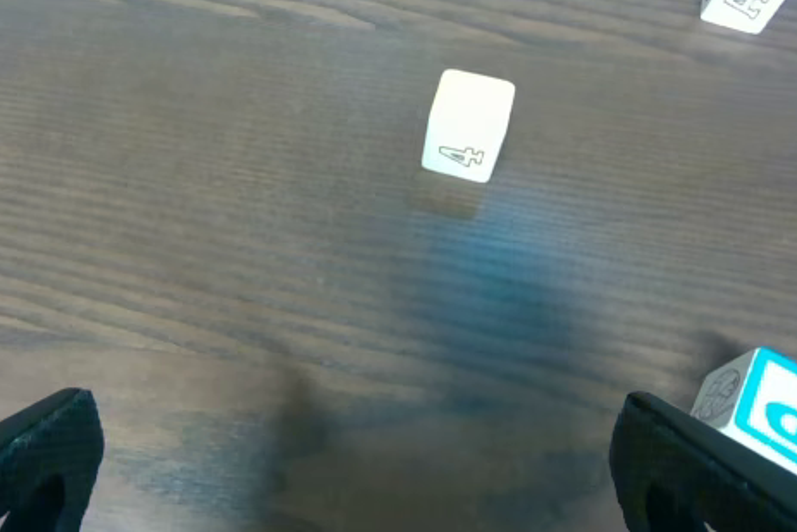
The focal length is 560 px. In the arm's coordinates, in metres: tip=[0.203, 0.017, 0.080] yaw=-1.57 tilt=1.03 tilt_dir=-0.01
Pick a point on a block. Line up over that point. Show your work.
Block: at (766, 402)
Spot straight below the gripper: (344, 493)
Error right in the picture: about 0.120 m
Error up in the picture: about 0.020 m
Picture right, in the arm's axes = (cos(yaw), sin(yaw)) = (cos(-1.57), sin(-1.57)) = (0.001, -1.000)
Picture up, in the arm's axes = (-sin(yaw), cos(yaw)) = (1.000, 0.001)
Move = error right * picture right + error up * picture up = 0.120 * (0.001, -1.000) + 0.020 * (1.000, 0.001) = (0.020, -0.120) m
Target = tip + move = (0.203, 0.017) + (0.020, -0.120) = (0.223, -0.103) m
Length of the move = sqrt(0.020^2 + (-0.120)^2) = 0.122 m
Lined up before the move (within 0.02 m)? 0.122 >= 0.02, so no
